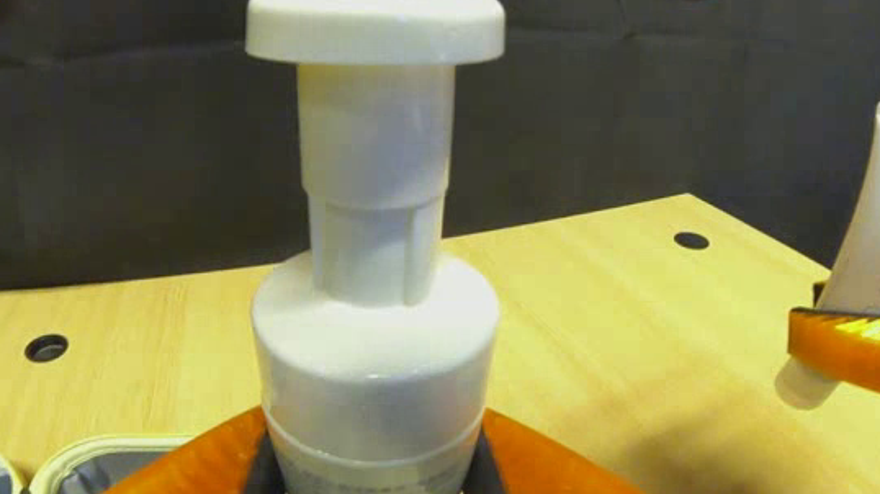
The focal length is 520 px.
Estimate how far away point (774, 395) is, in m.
0.377
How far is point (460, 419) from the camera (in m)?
0.096
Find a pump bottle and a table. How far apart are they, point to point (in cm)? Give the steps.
Pump bottle: pixel (373, 332), depth ≈ 8.8 cm
Table: pixel (640, 363), depth ≈ 46.5 cm
Offset across the image ≈ 32.5 cm
Depth offset = 46.5 - 8.8 = 37.7 cm
Straight-line distance = √(offset across the image² + depth offset²) = √(32.5² + 37.7²) = 49.8 cm
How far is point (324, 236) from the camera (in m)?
0.088
